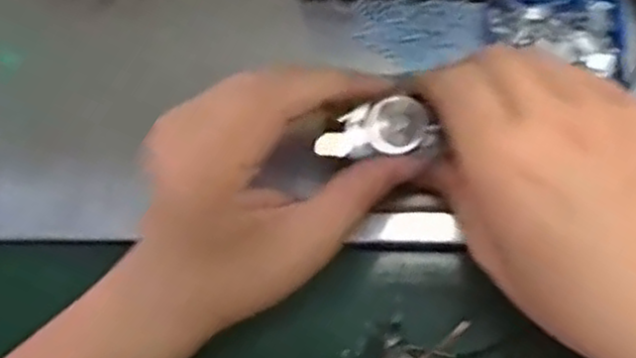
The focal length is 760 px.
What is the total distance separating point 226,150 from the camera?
28.4 cm

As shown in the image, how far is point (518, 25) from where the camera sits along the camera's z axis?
0.379 m

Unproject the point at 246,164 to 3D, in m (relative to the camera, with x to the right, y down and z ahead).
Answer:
(-0.025, -0.006, 0.285)

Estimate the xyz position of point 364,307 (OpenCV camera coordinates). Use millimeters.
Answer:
(25, 65, 390)

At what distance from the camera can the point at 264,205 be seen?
0.298 m

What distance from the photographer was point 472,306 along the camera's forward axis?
379 millimetres

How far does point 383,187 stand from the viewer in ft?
1.014

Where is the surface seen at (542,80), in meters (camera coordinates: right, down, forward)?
(0.082, -0.036, 0.269)

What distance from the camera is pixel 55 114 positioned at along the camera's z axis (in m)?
1.426

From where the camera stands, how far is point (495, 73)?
0.272 meters

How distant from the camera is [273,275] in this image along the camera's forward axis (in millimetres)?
312

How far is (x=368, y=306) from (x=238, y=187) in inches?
5.19

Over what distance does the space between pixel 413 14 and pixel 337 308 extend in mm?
156

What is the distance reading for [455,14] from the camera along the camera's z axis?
385mm

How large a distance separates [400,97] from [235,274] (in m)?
0.096

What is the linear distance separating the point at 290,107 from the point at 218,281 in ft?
0.259
